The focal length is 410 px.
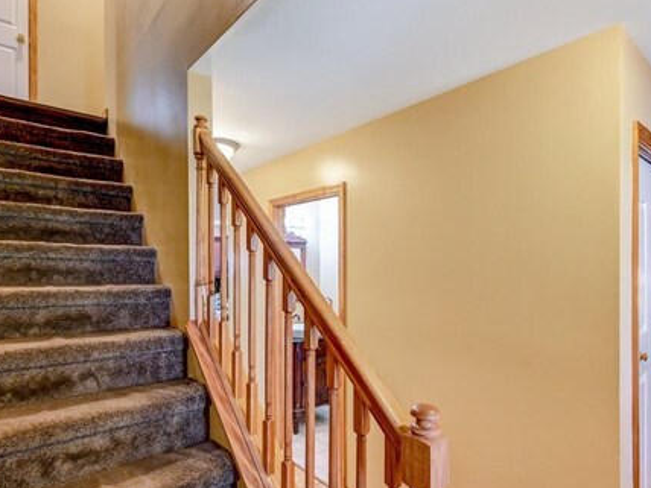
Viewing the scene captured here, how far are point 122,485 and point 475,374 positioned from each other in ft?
5.27

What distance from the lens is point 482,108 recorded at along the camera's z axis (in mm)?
2077

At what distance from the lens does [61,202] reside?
2.00 metres

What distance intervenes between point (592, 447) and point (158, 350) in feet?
5.71

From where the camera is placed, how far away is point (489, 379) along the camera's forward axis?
200 cm

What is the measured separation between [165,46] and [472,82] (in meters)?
1.48

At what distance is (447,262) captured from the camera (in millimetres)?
2196

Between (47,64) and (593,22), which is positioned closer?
(593,22)

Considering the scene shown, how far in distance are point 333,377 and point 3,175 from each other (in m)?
1.82

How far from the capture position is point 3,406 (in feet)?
3.96

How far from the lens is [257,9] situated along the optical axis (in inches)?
57.0

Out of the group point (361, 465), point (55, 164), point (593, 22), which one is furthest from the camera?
point (55, 164)

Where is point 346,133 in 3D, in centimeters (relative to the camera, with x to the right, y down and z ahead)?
(13, -74, 284)

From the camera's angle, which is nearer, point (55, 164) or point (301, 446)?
point (55, 164)

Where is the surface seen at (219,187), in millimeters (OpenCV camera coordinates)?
(-414, -215, 1584)

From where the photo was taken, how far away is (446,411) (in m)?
2.16

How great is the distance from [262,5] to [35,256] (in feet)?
4.29

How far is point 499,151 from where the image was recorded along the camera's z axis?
78.9 inches

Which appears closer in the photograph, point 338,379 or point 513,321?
point 338,379

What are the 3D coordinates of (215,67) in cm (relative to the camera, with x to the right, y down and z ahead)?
(-52, -81, 192)

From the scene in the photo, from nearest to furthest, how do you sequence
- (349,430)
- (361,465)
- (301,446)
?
1. (361,465)
2. (349,430)
3. (301,446)

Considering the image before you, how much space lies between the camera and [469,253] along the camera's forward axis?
2106 millimetres

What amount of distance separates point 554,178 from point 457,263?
58 centimetres
